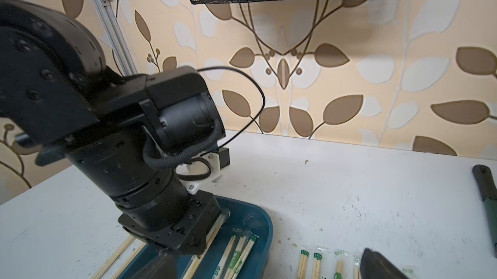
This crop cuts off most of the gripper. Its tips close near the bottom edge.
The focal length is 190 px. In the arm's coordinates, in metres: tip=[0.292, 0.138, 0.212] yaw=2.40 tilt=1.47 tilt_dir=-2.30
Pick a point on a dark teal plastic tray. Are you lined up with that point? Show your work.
Dark teal plastic tray: pixel (249, 217)
Spot straight below the gripper: below the image
Gap right in the image ~ -0.042 m
Gap up in the image ~ 0.166 m
Image right, in the arm's axes = (cos(yaw), sin(yaw)) = (cos(2.40), sin(2.40)) = (-0.737, 0.675)
Image up, in the arm's axes = (-sin(yaw), cos(yaw)) = (-0.675, -0.737)
Move = gap right * image right + gap up * image up = -0.042 * (-0.737, 0.675) + 0.166 * (-0.675, -0.737) = (-0.081, -0.151) m
Goal = tip + move = (0.292, 0.138) + (-0.081, -0.151) = (0.211, -0.013) m
Distance to move = sqrt((-0.081)**2 + (-0.151)**2) = 0.171 m
Lined up (within 0.02 m)? 0.171 >= 0.02, so no
